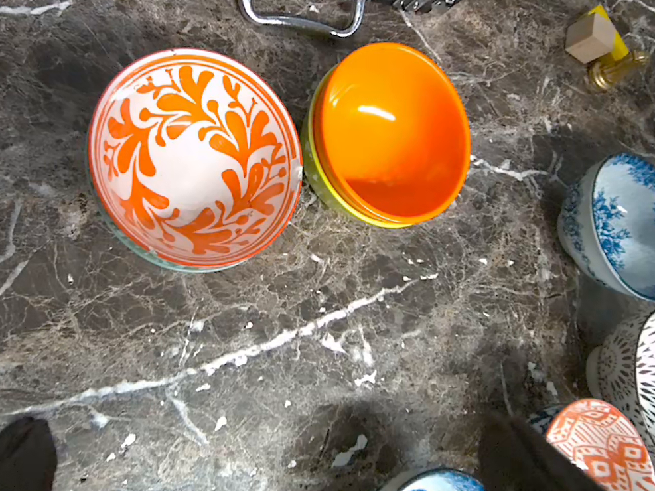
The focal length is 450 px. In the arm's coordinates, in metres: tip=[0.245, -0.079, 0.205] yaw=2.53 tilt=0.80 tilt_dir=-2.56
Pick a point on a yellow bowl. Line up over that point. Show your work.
Yellow bowl: pixel (316, 171)
Spot straight below the gripper: (152, 358)
Offset right in the picture ≈ 0.088 m
Offset up in the picture ≈ 0.104 m
Picture right, in the arm's axes = (cos(yaw), sin(yaw)) = (cos(2.53), sin(2.53)) = (-0.819, 0.574)
Picture up, in the arm's axes = (-sin(yaw), cos(yaw)) = (-0.574, -0.819)
Move = offset right × picture right + offset up × picture up = 0.088 × (-0.819, 0.574) + 0.104 × (-0.574, -0.819) = (-0.132, -0.035) m
Goal = tip + move = (0.245, -0.079) + (-0.132, -0.035) = (0.113, -0.114) m
Distance to move = √((-0.132)² + (-0.035)²) = 0.137 m
Lined up already (within 0.02 m)? 0.137 ≥ 0.02, so no
